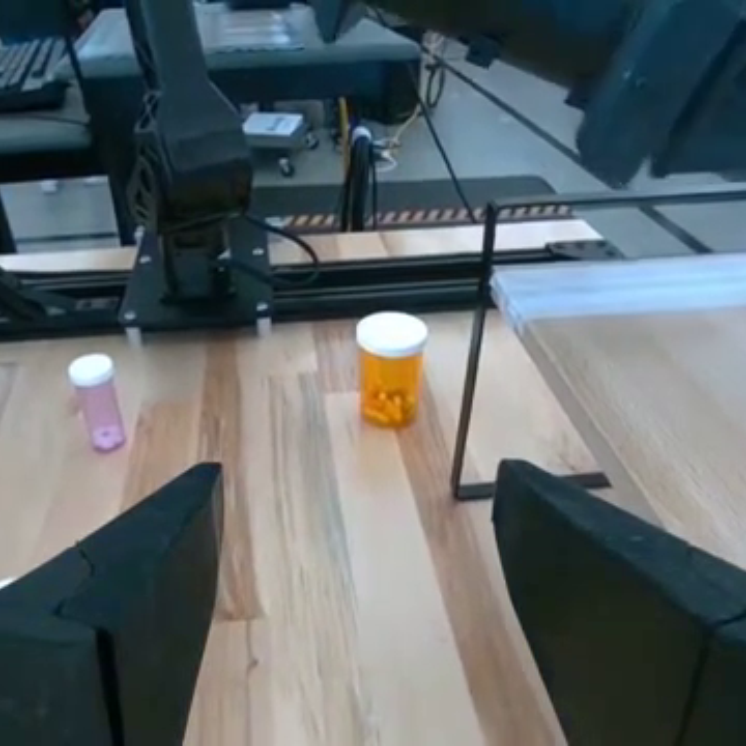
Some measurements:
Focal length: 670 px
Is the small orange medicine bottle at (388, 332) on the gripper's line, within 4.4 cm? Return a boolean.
false
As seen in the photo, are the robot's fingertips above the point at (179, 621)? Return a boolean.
true
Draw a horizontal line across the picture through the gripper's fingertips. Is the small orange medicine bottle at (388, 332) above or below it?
above
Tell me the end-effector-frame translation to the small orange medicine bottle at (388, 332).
4.6 cm right, 7.0 cm down, 31.7 cm forward
